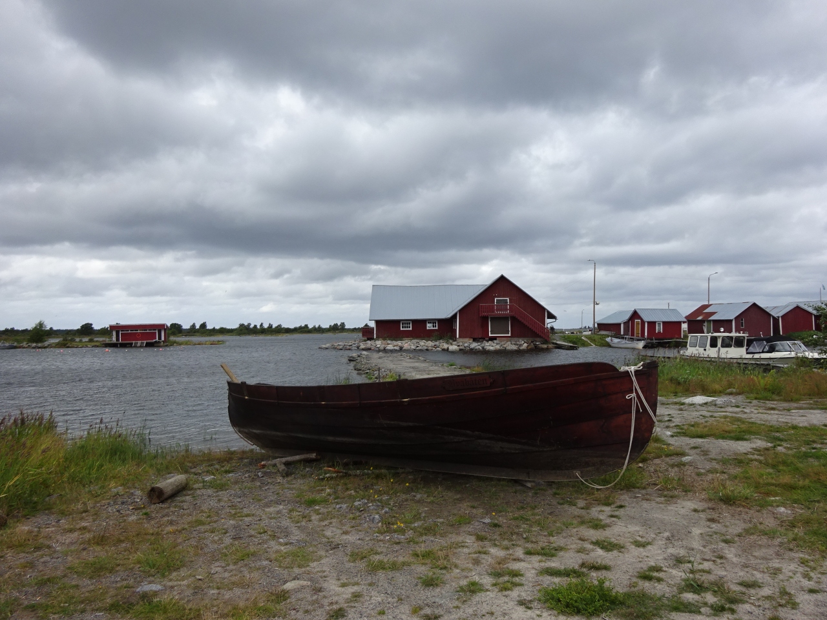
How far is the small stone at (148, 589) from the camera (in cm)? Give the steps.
Endpoints: (136, 589), (163, 587)
Real size ≈ 23.7 cm
Size in the image = sqrt((163 - 136)^2 + (589 - 587)^2) = 27 px
Focal length ≈ 520 px
Depth = focal length * real size / size in the image = 520 * 23.7 / 27 = 456.4 cm
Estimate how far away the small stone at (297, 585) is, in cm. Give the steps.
Endpoints: (281, 589), (310, 582)
Real size ≈ 26.2 cm
Size in the image = sqrt((310 - 281)^2 + (589 - 582)^2) = 30 px
Depth = focal length * real size / size in the image = 520 * 26.2 / 30 = 454.1 cm
